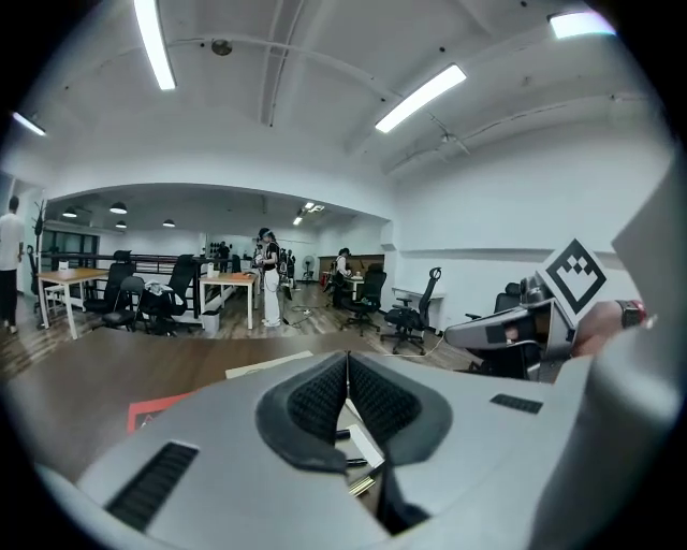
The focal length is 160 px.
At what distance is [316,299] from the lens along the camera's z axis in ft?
14.099

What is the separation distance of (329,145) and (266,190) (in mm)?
1381

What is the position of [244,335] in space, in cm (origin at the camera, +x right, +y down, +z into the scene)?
(-128.6, 80.5, 183.3)

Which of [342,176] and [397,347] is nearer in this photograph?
[397,347]

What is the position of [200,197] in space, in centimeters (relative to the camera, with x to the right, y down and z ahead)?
(-437.3, -234.6, 370.2)

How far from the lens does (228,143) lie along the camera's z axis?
1693 millimetres

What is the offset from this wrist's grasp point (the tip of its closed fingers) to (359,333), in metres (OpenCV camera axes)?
(0.225, 0.836, 2.199)

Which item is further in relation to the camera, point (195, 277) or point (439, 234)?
point (439, 234)

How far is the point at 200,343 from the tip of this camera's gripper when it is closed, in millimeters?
644

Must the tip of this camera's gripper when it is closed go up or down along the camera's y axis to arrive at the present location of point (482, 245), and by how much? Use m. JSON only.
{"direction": "up", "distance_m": 0.433}

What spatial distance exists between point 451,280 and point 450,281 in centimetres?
2.4

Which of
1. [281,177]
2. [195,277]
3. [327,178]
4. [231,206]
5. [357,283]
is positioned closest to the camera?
[195,277]

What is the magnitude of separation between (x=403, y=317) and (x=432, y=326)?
43.23 inches

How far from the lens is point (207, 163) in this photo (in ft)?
5.338

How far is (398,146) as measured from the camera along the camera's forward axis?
89.07 inches

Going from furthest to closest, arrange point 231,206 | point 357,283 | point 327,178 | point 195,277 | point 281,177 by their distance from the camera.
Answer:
1. point 231,206
2. point 357,283
3. point 327,178
4. point 281,177
5. point 195,277

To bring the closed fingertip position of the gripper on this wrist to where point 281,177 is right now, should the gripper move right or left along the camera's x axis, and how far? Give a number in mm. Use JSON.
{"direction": "left", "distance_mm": 930}

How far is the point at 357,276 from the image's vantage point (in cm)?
371.3

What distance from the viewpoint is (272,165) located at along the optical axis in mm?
2046

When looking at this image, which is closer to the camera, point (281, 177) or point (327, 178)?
point (281, 177)

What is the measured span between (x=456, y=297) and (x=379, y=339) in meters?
1.347

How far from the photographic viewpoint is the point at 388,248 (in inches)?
128.05

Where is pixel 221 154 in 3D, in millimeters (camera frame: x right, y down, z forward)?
(-1765, -1739, 1690)

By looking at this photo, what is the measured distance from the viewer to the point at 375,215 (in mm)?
2863

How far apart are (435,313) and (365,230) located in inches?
104.52

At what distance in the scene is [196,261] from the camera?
1733 mm

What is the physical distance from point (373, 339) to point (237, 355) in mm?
1968
